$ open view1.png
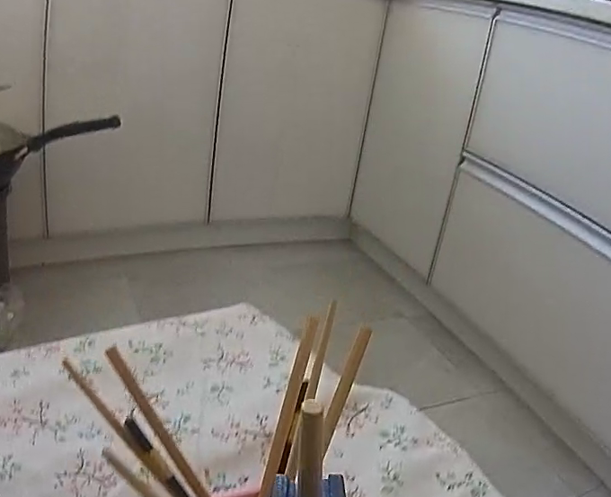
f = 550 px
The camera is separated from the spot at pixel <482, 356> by 45.3 inches.
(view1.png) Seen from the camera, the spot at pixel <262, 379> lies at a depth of 22.6 inches.
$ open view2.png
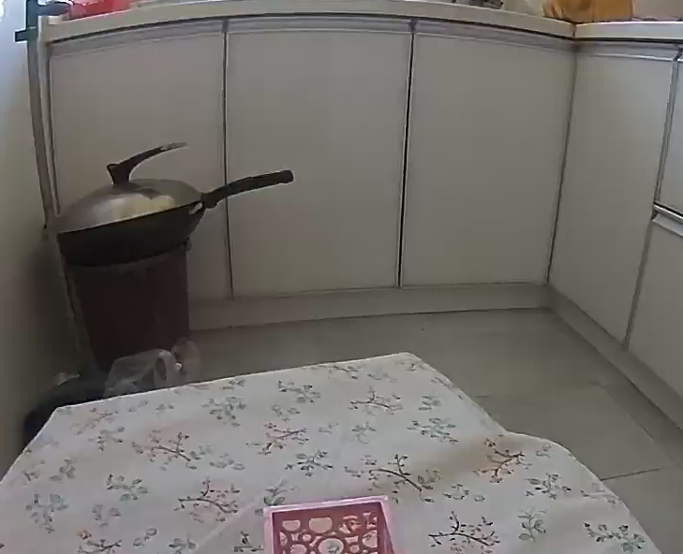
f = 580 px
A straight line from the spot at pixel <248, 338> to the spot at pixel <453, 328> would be 19.8 inches long.
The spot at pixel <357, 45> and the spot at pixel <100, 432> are 38.5 inches apart.
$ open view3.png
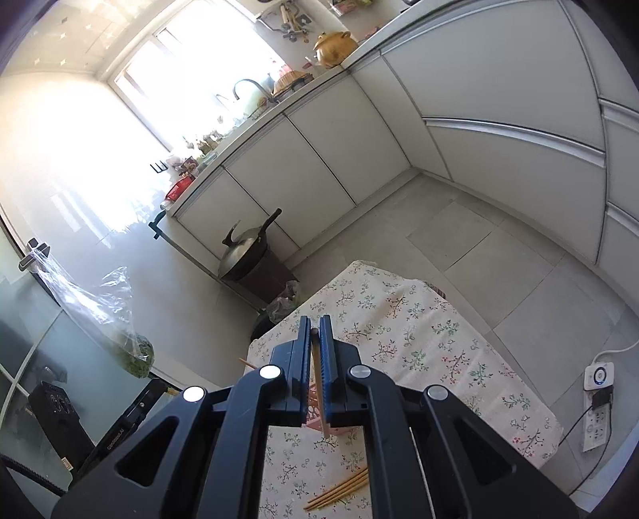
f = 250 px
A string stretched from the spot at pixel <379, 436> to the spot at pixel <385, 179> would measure 55.3 inches.
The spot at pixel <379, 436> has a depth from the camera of 2.0 inches.
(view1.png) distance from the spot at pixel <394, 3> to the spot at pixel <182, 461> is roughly 50.7 inches
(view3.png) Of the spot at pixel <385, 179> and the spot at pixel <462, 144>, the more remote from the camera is the spot at pixel <385, 179>.
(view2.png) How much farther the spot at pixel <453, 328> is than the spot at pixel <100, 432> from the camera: 34.0 inches.
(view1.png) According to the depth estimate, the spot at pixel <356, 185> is 60.3 inches from the camera.
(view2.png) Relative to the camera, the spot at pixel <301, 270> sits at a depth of 54.5 inches.
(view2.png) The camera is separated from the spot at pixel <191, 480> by 19.1 inches.
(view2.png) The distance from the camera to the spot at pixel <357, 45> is 47.9 inches.
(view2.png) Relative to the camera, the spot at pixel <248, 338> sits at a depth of 53.8 inches.
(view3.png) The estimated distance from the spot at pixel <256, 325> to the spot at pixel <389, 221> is 33.9 inches.
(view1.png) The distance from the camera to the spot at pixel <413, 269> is 52.2 inches.
